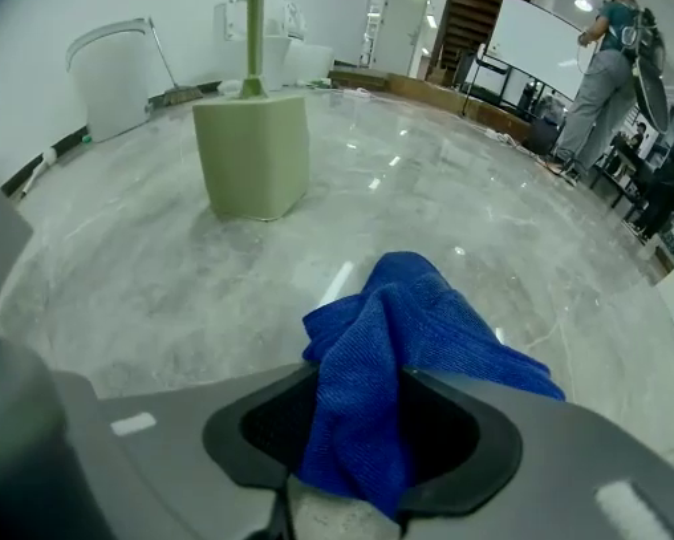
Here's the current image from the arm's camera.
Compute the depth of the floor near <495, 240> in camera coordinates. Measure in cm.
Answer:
21.5cm
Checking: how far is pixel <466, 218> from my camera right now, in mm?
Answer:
242mm
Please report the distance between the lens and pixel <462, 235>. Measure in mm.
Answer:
214mm
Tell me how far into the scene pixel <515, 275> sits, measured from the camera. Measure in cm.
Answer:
17.7cm
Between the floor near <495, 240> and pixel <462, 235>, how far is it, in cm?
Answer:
5.6cm
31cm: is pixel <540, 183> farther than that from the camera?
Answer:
Yep
